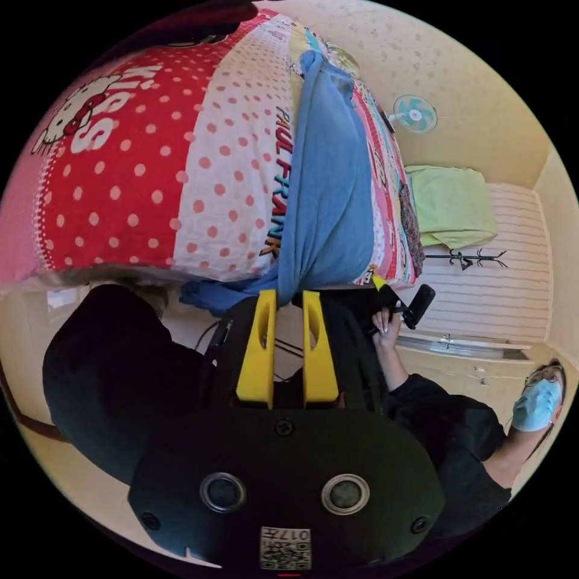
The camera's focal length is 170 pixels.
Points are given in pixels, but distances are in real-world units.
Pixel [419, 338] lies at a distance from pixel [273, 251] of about 1.88 m.
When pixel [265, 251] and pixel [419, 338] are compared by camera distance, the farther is pixel [419, 338].
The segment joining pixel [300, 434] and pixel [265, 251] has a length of 0.14 m.
